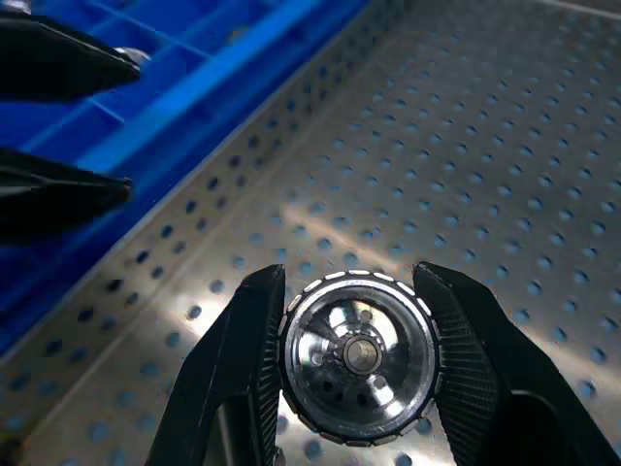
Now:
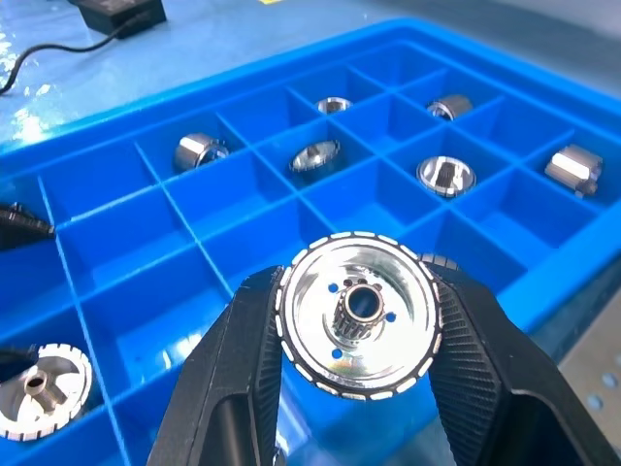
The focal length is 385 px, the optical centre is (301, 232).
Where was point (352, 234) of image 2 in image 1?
moved
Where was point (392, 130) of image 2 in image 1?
out of view
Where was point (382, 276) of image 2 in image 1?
moved
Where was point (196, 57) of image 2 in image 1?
out of view
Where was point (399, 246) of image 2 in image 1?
moved
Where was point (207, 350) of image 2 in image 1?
on the gripper
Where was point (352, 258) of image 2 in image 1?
moved
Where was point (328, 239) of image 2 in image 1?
moved
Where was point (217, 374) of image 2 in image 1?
on the gripper
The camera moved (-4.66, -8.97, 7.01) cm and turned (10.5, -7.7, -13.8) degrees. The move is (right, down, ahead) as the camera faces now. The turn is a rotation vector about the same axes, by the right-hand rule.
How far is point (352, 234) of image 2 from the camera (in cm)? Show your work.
Match in image 1: it moved, so can't triangulate
Depth ≈ 9.1 cm
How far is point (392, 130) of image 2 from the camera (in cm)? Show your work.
Match in image 1: out of view, so can't triangulate
Depth ≈ 25.6 cm
